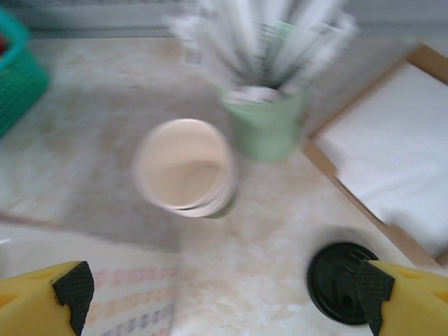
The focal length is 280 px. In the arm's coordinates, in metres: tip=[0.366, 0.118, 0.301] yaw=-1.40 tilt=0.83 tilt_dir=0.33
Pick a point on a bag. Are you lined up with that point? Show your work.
Bag: pixel (134, 302)
Spot straight below the gripper: (262, 276)
Error right in the image ≈ -0.117 m
Error up in the image ≈ -0.023 m
Image right, in the arm's axes = (cos(yaw), sin(yaw)) = (cos(-1.40), sin(-1.40)) = (0.170, -0.985)
Image up, in the arm's axes = (-sin(yaw), cos(yaw)) = (0.985, 0.170)
Move = error right × image right + error up × image up = -0.117 × (0.170, -0.985) + (-0.023) × (0.985, 0.170) = (-0.043, 0.111) m
Target = tip + move = (0.366, 0.118) + (-0.043, 0.111) = (0.323, 0.229) m
Length of the move = √((-0.043)² + 0.111²) = 0.119 m
Lined up (within 0.02 m)? 0.119 ≥ 0.02, so no
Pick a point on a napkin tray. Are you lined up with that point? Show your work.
Napkin tray: pixel (392, 155)
Spot straight below the gripper: (262, 276)
Error right in the image ≈ 0.179 m
Error up in the image ≈ 0.147 m
Image right, in the arm's axes = (cos(yaw), sin(yaw)) = (cos(-1.40), sin(-1.40)) = (0.170, -0.985)
Image up, in the arm's axes = (-sin(yaw), cos(yaw)) = (0.985, 0.170)
Move = error right × image right + error up × image up = 0.179 × (0.170, -0.985) + 0.147 × (0.985, 0.170) = (0.175, -0.151) m
Target = tip + move = (0.366, 0.118) + (0.175, -0.151) = (0.541, -0.033) m
Length of the move = √(0.175² + (-0.151)²) = 0.231 m
Lined up (within 0.02 m)? 0.231 ≥ 0.02, so no
